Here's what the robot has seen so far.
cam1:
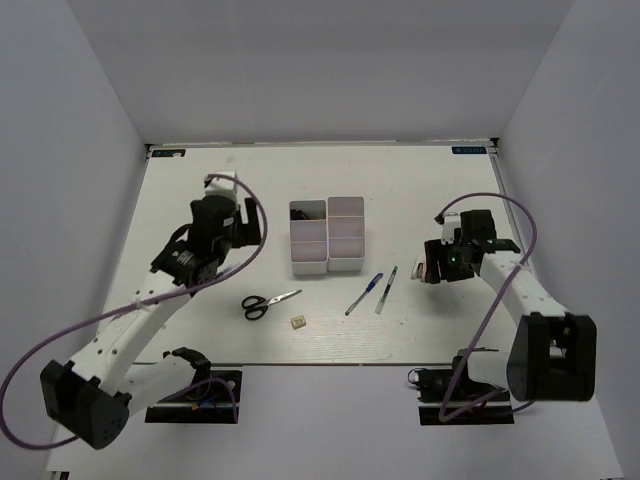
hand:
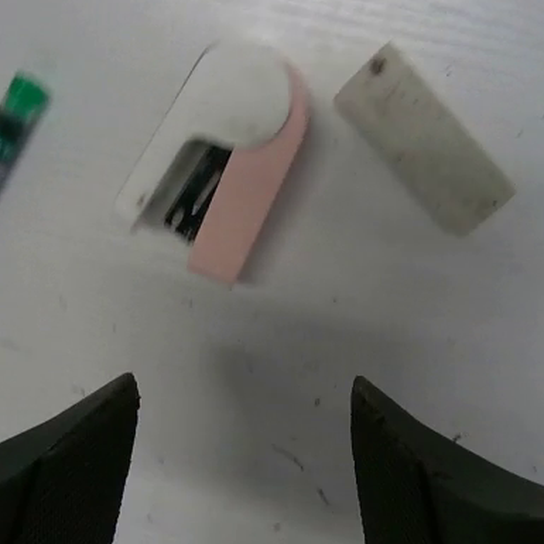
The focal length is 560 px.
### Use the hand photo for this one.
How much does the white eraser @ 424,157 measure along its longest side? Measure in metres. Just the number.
0.053

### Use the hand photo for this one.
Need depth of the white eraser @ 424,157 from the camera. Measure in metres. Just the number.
0.151

